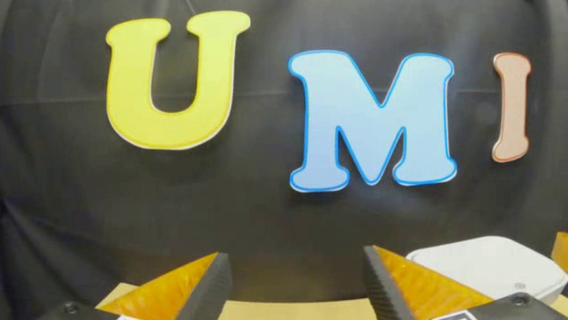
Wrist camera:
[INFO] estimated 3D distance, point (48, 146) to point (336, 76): 784 mm
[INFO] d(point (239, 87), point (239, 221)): 335 mm
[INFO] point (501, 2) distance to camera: 555 mm
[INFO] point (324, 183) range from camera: 609 mm
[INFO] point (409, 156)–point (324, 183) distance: 200 mm
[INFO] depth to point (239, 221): 631 mm
